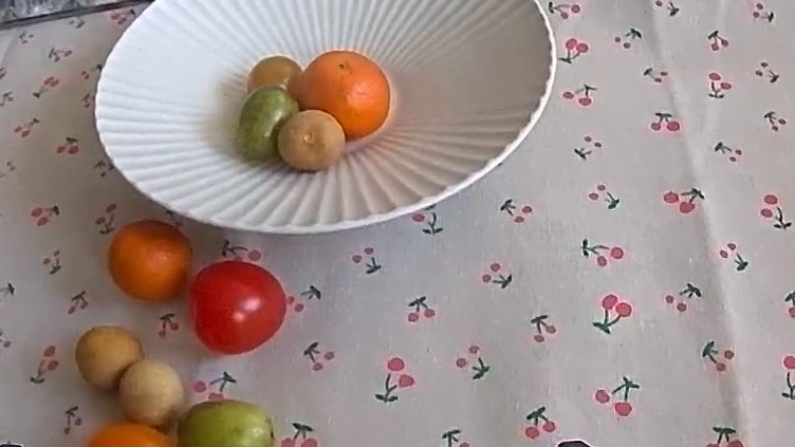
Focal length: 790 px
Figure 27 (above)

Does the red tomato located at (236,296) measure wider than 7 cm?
no
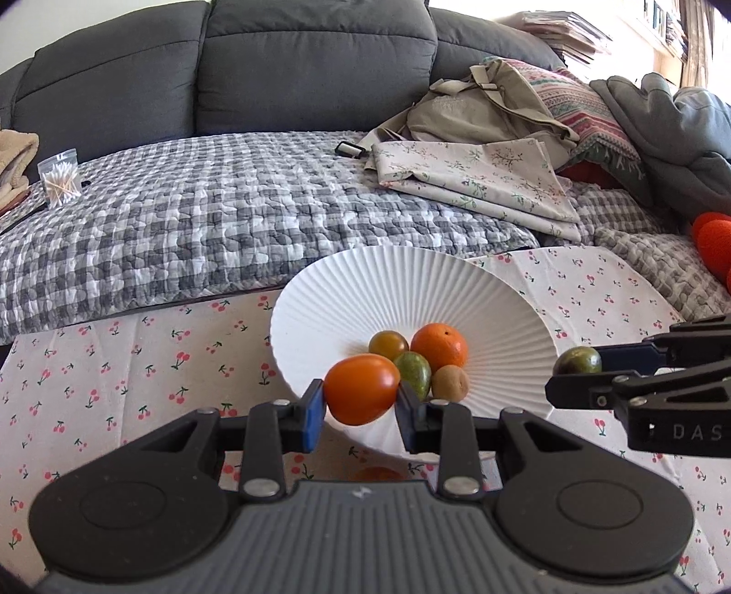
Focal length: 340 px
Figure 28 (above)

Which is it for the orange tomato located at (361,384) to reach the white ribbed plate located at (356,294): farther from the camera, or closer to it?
farther
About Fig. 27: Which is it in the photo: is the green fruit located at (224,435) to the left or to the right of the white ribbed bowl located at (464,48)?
left
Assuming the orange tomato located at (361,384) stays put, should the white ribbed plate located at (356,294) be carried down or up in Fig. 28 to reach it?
down
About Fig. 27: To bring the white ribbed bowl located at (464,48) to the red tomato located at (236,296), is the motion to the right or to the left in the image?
left
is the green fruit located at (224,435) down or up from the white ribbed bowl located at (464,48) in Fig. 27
down
